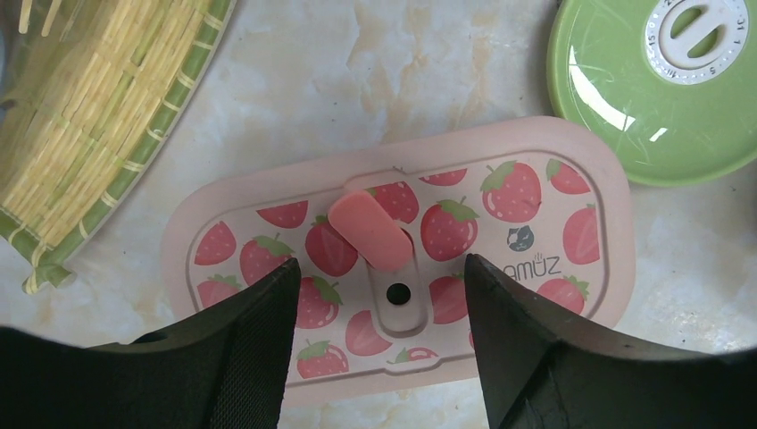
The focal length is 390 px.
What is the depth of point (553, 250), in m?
0.150
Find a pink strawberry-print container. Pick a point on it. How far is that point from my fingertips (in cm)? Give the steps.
Where the fingertips would meet: pixel (384, 264), depth ~ 14.9 cm
Pink strawberry-print container: pixel (505, 191), depth ~ 14.4 cm
Ahead = object depth - fingertip depth = 14.4 - 14.9 = -0.5 cm
Right of the fingertips ~ 4.5 cm
Down from the fingertips ~ -2.8 cm
Total distance = sqrt(ahead**2 + right**2 + down**2) = sqrt((-0.5)**2 + 4.5**2 + (-2.8)**2) = 5.3 cm
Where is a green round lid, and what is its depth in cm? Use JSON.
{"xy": [653, 58], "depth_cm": 17.2}
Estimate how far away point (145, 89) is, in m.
0.186
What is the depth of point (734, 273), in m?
0.200
